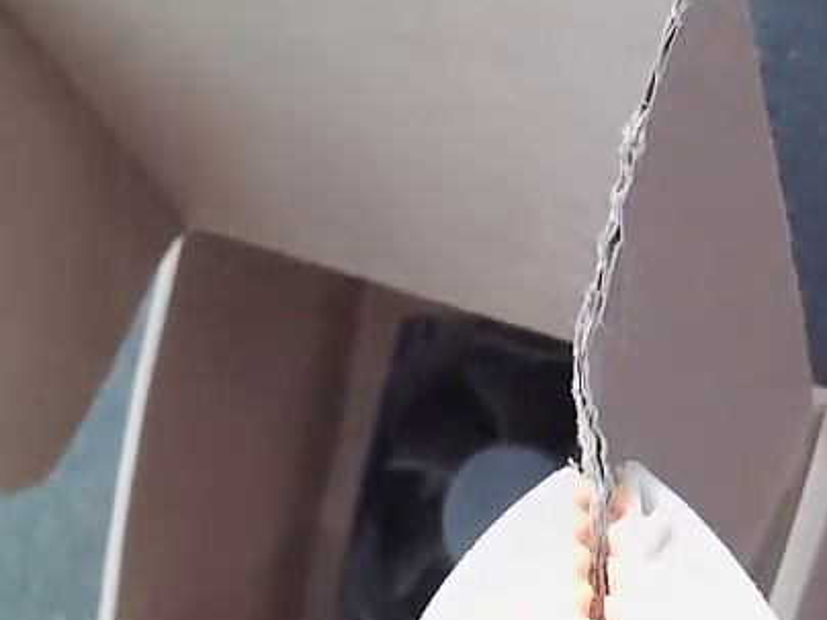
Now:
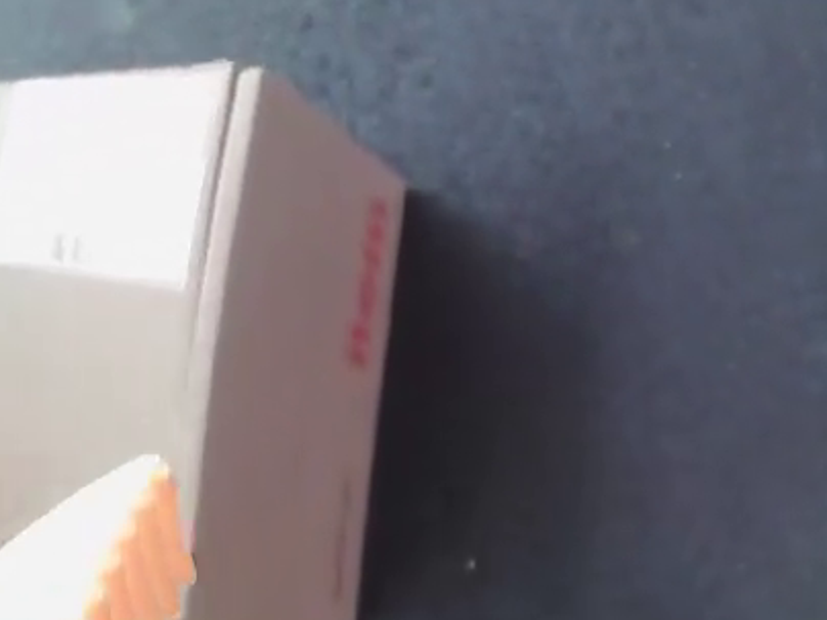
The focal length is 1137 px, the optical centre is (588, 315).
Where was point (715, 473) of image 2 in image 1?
out of view
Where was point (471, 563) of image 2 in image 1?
out of view
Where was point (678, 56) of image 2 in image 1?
out of view
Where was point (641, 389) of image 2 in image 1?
out of view
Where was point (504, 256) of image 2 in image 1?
out of view
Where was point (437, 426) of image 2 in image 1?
out of view
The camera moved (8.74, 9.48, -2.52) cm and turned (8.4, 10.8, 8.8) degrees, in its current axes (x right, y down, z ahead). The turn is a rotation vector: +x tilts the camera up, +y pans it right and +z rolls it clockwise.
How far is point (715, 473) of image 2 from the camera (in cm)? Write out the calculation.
Match in image 1: out of view, so can't triangulate
Depth ≈ 28.4 cm
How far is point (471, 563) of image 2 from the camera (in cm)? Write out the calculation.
Match in image 1: out of view, so can't triangulate
Depth ≈ 29.4 cm
